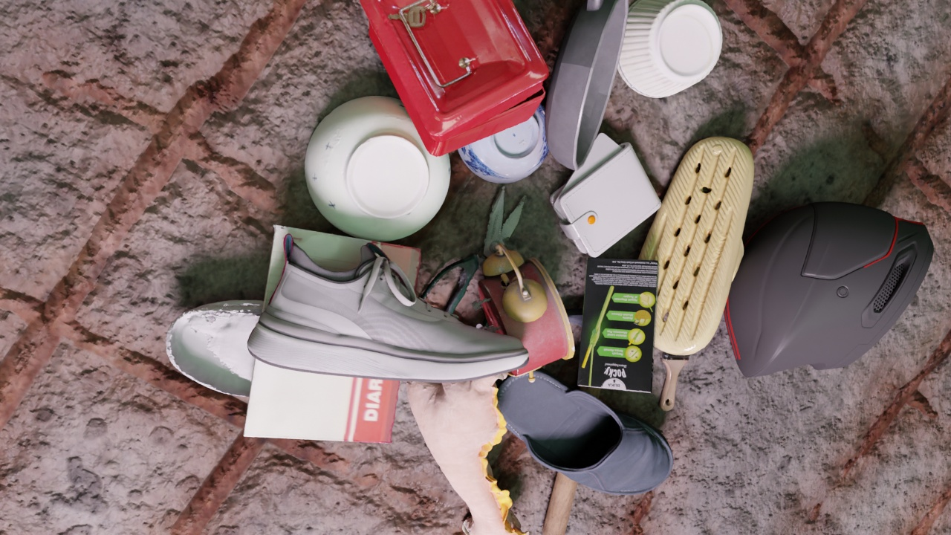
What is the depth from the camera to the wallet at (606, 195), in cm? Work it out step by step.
Edges: (560, 227), (641, 164)
True size across the view: about 11.8 cm
Size in the image = sqrt((641 - 560)^2 + (227 - 164)^2) = 103 px
Focal length: about 680 px
Distance from the camera = focal length * true size / size in the image = 680 * 11.8 / 103 = 77.9 cm
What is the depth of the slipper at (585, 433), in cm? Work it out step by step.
Edges: (498, 390), (668, 476)
True size across the view: about 22.5 cm
Size in the image = sqrt((668 - 498)^2 + (476 - 390)^2) = 191 px
Distance from the camera = focal length * true size / size in the image = 680 * 22.5 / 191 = 80.1 cm
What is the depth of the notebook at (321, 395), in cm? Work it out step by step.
Edges: (345, 236), (314, 439)
True size across the view: about 20.8 cm
Size in the image = sqrt((345 - 314)^2 + (439 - 236)^2) = 205 px
Distance from the camera = focal length * true size / size in the image = 680 * 20.8 / 205 = 69.0 cm
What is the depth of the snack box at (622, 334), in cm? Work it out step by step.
Edges: (620, 259), (614, 390)
True size across the view: about 15.0 cm
Size in the image = sqrt((620 - 614)^2 + (390 - 259)^2) = 131 px
Distance from the camera = focal length * true size / size in the image = 680 * 15.0 / 131 = 77.9 cm
